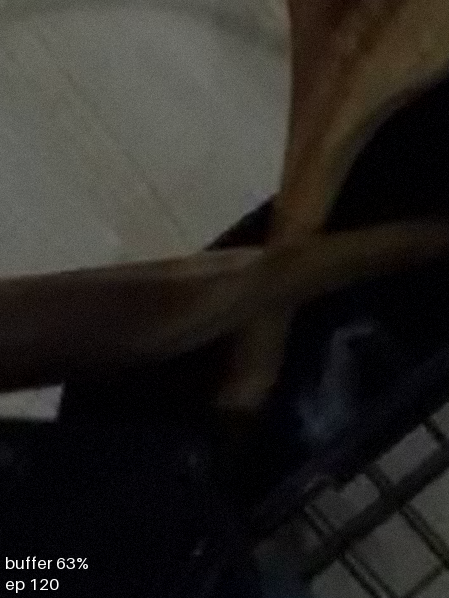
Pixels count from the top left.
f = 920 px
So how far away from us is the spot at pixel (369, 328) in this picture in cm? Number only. 31.1
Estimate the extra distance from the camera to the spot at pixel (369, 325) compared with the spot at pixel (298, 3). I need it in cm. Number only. 12.3
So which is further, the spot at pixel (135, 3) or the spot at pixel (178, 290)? spot at pixel (135, 3)
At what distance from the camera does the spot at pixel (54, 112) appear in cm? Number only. 34.4
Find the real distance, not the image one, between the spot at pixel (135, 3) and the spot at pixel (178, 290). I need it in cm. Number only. 20.8
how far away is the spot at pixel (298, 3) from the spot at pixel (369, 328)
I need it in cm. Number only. 14.3
